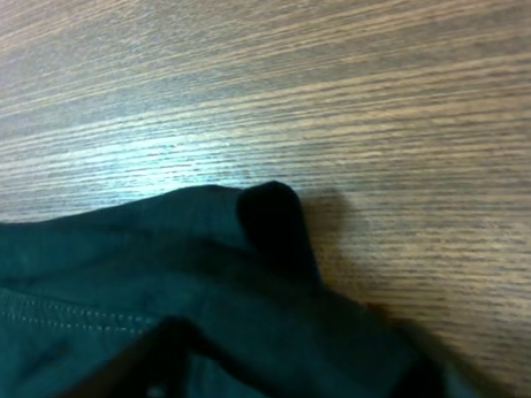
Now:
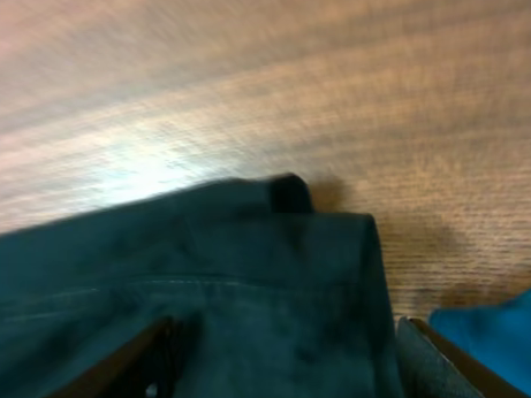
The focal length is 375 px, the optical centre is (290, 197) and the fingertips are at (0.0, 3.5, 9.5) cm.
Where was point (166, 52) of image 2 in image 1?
[174, 59]
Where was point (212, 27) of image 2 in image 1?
[230, 32]
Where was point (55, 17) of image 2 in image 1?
[58, 14]
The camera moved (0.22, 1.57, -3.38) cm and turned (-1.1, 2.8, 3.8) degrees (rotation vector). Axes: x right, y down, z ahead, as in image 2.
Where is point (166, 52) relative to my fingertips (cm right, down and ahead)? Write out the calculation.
Match in image 1: (174, 59)
Lens distortion: small
Corrected for the turn = (174, 59) rotated by (1.1, -2.8, -3.8) degrees = (143, 57)
Parallax in x = 143 − 166 = -23 px
Pixels from centre = 143 − 290 = -147 px
Depth = (focal length × move right − pixels from centre × move ahead) ÷ parallax = (375 × 0.22 − (-147) × (-3.38)) ÷ (-23) = (82.5 − 496.86) ÷ (-23) = -414.36 ÷ (-23) = 18.0 cm
Right of the camera = (x − centre x) × depth ÷ focal length = (166 − 290) × 18.0 ÷ 375 = -6.0 cm
Down from the camera = (y − centre y) × depth ÷ focal length = (52 − 197) × 18.0 ÷ 375 = -7.0 cm
Offset = (right, down, depth) − fingertips = (-6.0, -7.0, 18.0) − (0.0, 3.5, 9.5) = (-6.0, -10.5, 8.5) cm
Would closing now pinch that exact spot? no
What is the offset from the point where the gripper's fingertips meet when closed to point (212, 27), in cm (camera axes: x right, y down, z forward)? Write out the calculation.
Match in image 1: (230, 32)
Lens distortion: small
Corrected for the turn = (230, 32) rotated by (1.1, -2.8, -3.8) degrees = (199, 27)
Parallax in x = 199 − 212 = -13 px
Pixels from centre = 199 − 290 = -91 px
Depth = (focal length × move right − pixels from centre × move ahead) ÷ parallax = (375 × 0.22 − (-91) × (-3.38)) ÷ (-13) = (82.5 − 307.58) ÷ (-13) = -225.08 ÷ (-13) = 17.3 cm
Right of the camera = (x − centre x) × depth ÷ focal length = (212 − 290) × 17.3 ÷ 375 = -3.6 cm
Down from the camera = (y − centre y) × depth ÷ focal length = (27 − 197) × 17.3 ÷ 375 = -7.8 cm
Offset = (right, down, depth) − fingertips = (-3.6, -7.8, 17.3) − (0.0, 3.5, 9.5) = (-3.6, -11.3, 7.8) cm
Would closing now pinch that exact spot? no
